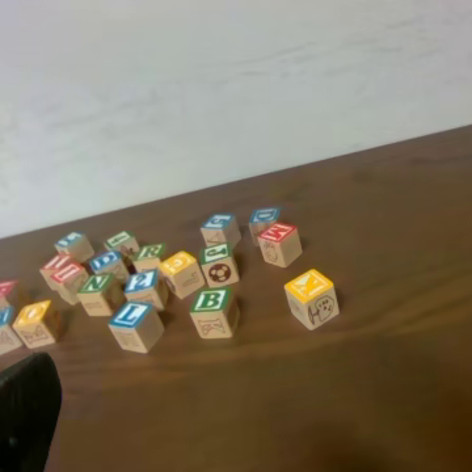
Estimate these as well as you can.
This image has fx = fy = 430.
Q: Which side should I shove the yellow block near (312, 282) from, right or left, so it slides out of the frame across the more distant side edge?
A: right
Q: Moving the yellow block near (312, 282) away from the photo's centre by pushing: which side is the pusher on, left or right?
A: left
